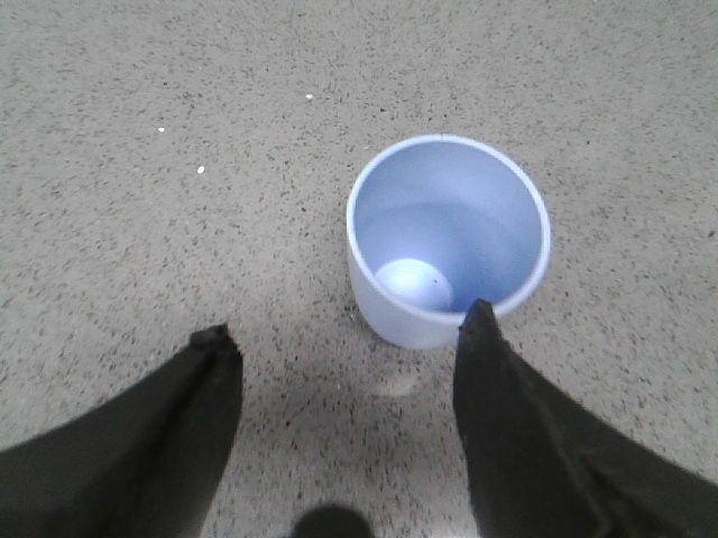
[INFO] distance camera to point column 305, row 220: 324 mm.
[INFO] point column 656, row 272 observed depth: 321 mm.
[INFO] farther item, point column 436, row 396 vs point column 67, row 61: Point column 67, row 61.
[INFO] point column 490, row 177/point column 646, row 85 closer to camera: Point column 490, row 177.
[INFO] point column 585, row 103 camera distance: 369 mm.
